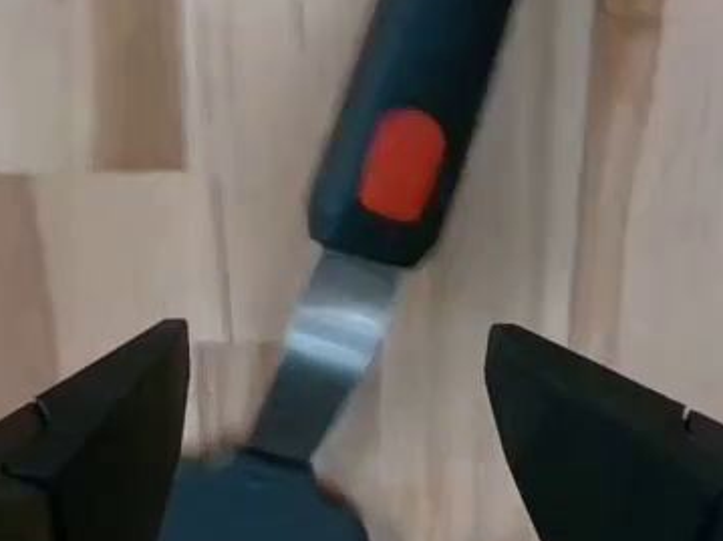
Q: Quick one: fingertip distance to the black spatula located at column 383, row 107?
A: 0.061m
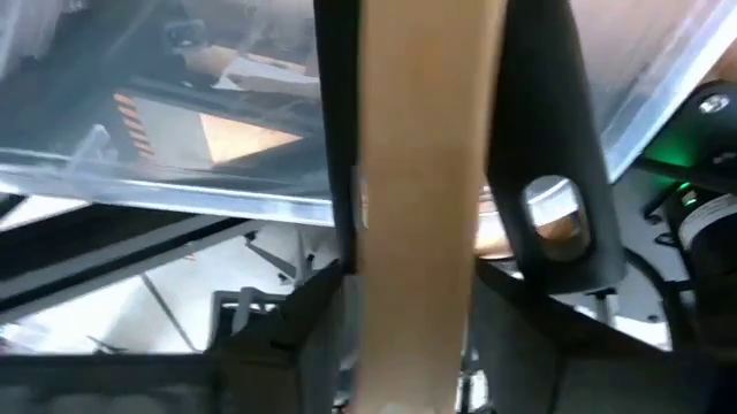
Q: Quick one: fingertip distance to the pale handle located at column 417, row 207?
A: 0.035m
